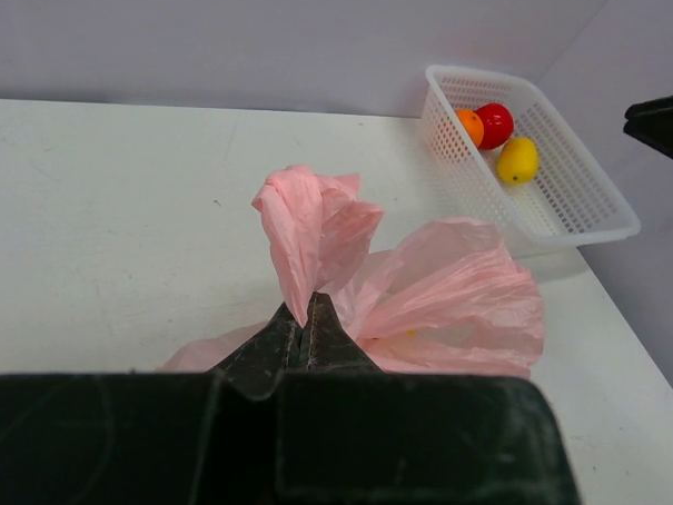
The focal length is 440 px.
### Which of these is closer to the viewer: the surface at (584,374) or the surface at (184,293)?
The surface at (184,293).

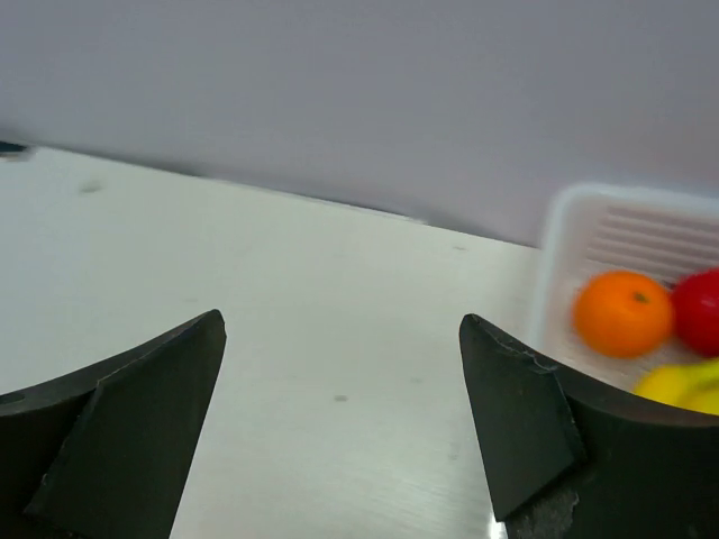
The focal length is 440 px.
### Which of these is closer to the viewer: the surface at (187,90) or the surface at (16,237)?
The surface at (187,90).

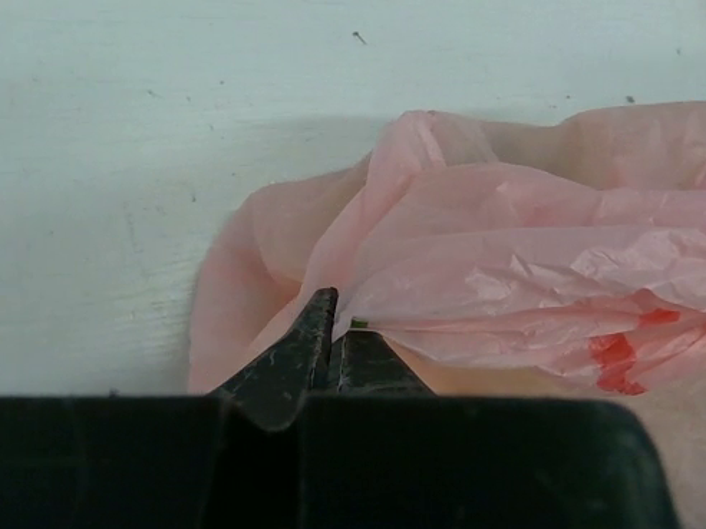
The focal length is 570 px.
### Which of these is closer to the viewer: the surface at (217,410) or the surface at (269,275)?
The surface at (217,410).

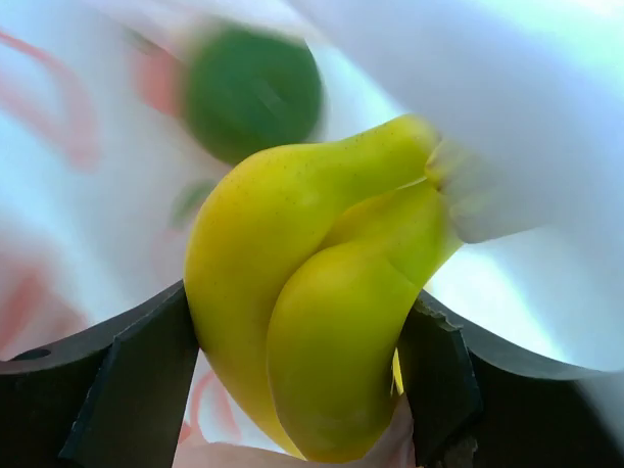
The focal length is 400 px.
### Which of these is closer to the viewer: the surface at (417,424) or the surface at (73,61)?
The surface at (417,424).

